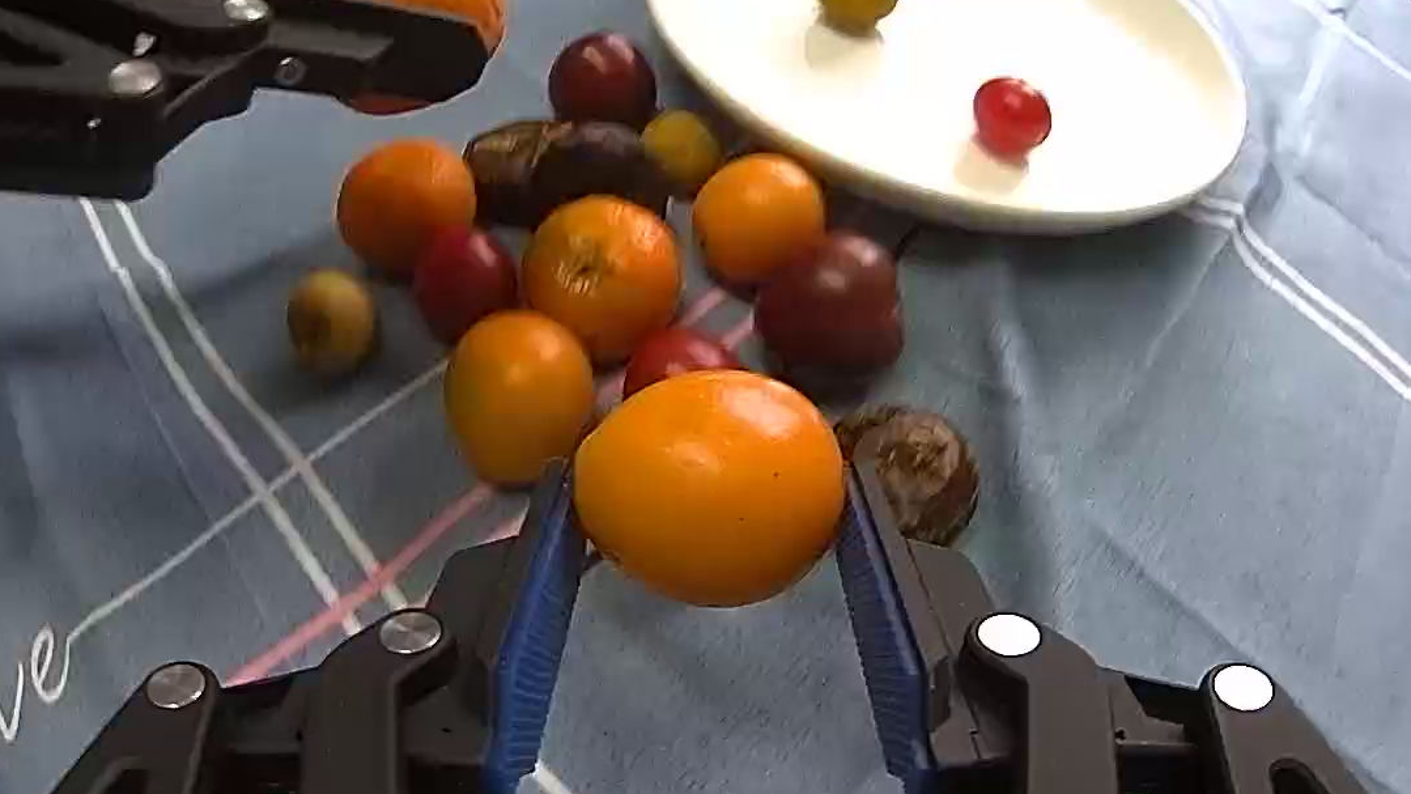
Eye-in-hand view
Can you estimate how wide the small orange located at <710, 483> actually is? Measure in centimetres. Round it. Approximately 4 centimetres.
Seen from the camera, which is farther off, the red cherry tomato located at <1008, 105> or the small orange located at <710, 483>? The red cherry tomato.
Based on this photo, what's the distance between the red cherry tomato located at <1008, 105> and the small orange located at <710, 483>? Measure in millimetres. Approximately 214 millimetres.
